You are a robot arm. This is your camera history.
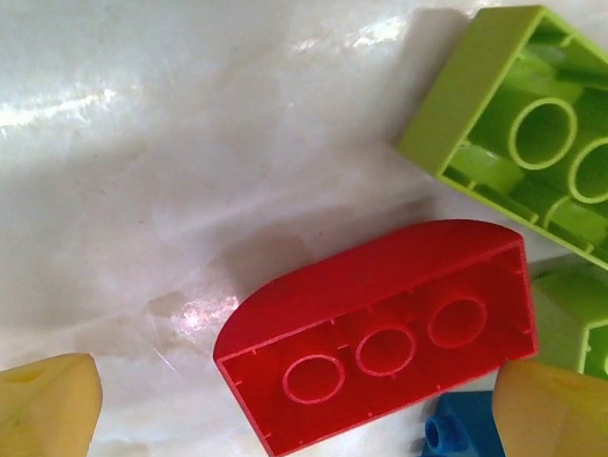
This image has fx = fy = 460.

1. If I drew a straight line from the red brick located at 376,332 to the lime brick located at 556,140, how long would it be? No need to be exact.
5 cm
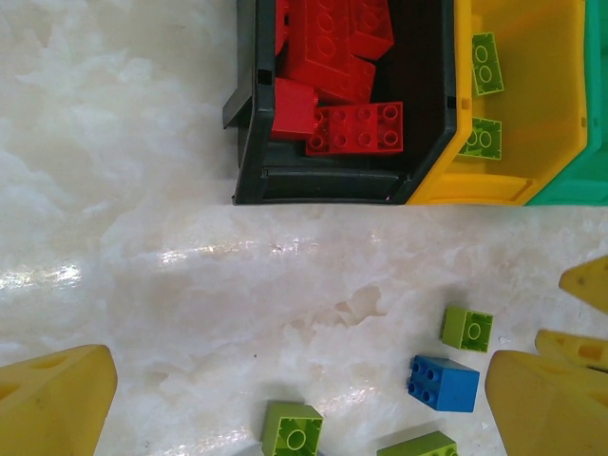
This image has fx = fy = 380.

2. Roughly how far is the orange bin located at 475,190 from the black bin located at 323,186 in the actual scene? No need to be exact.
13 cm
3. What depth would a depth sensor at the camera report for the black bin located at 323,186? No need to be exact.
23 cm
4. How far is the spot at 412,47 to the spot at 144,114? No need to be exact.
17 cm
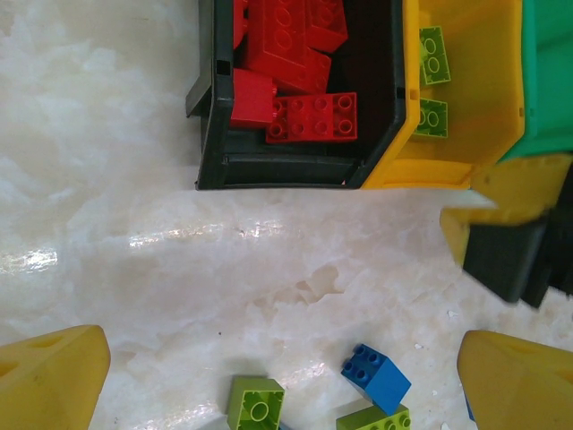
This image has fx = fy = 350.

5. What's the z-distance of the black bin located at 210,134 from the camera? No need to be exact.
18 cm
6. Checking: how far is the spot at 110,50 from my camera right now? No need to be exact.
22 cm
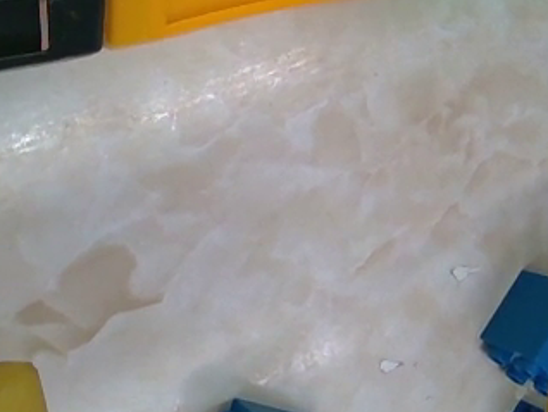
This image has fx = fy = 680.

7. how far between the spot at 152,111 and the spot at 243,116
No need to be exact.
3 cm
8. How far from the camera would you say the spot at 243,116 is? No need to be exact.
24 cm
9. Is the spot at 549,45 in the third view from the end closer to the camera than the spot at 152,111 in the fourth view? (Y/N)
N
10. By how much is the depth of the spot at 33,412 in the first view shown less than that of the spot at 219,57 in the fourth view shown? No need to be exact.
16 cm
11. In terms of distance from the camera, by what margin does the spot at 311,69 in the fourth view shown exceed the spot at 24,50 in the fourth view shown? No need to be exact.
8 cm
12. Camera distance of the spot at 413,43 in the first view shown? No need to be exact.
9 cm
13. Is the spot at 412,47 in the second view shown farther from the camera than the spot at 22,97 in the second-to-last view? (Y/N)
Y
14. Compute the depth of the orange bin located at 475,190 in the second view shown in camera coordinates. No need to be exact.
28 cm
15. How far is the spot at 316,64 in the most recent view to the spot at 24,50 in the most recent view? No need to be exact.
11 cm
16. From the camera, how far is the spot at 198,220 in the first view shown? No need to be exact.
10 cm
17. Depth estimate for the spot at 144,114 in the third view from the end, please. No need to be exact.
22 cm
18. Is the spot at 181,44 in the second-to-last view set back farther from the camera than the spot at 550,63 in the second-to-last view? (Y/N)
N
